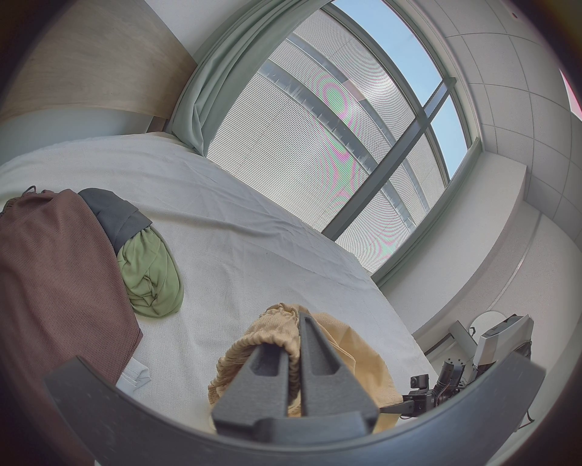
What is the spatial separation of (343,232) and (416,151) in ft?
3.839

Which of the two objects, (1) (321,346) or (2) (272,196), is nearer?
(1) (321,346)

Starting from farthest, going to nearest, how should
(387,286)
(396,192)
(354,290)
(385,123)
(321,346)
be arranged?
(387,286) > (396,192) > (385,123) > (354,290) > (321,346)

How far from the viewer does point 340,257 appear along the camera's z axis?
112.3 cm

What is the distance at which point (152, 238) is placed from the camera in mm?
211

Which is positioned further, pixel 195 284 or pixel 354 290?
pixel 354 290

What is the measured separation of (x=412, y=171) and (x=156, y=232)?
197.5 cm

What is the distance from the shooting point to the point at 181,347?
0.153m

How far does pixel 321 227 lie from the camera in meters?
1.540

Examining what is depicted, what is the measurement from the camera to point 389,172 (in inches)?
48.90

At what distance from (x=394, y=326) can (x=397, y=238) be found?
1327 mm

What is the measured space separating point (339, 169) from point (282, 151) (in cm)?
51.8

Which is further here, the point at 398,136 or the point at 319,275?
the point at 398,136

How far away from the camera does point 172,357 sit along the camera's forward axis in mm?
135

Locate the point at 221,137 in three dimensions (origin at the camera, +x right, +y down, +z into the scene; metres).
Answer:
(-0.471, -0.646, 0.904)

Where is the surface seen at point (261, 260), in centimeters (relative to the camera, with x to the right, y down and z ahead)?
(-8.6, 7.9, 44.8)

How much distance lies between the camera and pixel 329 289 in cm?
58.2

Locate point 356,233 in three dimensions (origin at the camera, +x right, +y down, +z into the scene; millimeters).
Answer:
(666, 1, 1533)

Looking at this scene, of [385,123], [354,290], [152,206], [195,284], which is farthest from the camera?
[385,123]

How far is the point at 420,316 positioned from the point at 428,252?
764 mm

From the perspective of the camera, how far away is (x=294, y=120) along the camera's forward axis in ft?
3.194

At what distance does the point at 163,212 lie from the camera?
29.7 centimetres

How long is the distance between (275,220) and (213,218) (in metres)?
0.410
